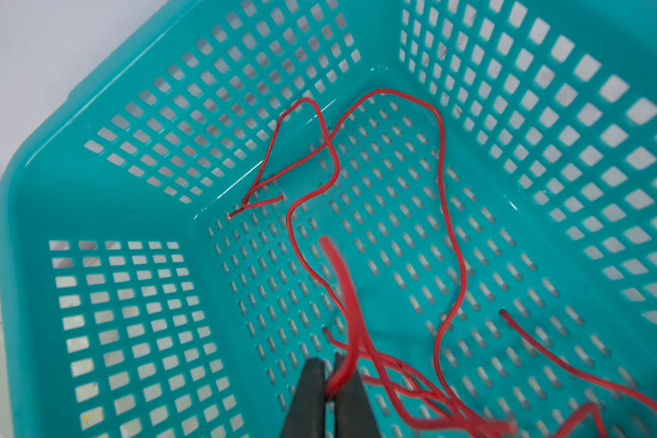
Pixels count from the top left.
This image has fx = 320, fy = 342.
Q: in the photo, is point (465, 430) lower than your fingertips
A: Yes
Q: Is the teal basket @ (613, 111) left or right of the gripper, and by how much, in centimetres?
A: Right 10.0 cm
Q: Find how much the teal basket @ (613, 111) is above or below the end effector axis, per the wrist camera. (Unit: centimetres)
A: Up 6.1 cm
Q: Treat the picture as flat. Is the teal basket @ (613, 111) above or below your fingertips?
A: Above
